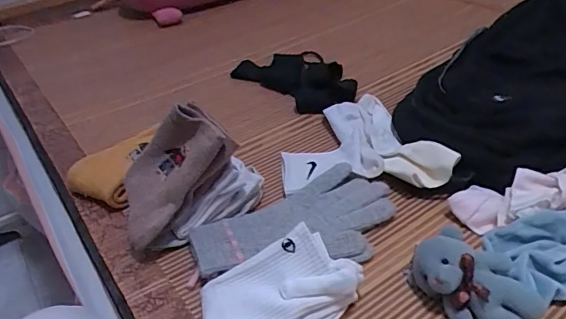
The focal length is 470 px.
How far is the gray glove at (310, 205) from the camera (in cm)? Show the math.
Edge pixels: (201, 276), (389, 191)
Actual size ≈ 21.6 cm
Apparent size = sqrt((389 - 201)^2 + (276 - 191)^2) = 206 px
Depth = focal length * actual size / apparent size = 470 * 21.6 / 206 = 49.3 cm
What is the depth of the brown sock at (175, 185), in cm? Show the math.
Edge pixels: (215, 121), (129, 242)
Actual size ≈ 15.4 cm
Apparent size = sqrt((215 - 129)^2 + (242 - 121)^2) = 148 px
Depth = focal length * actual size / apparent size = 470 * 15.4 / 148 = 48.9 cm
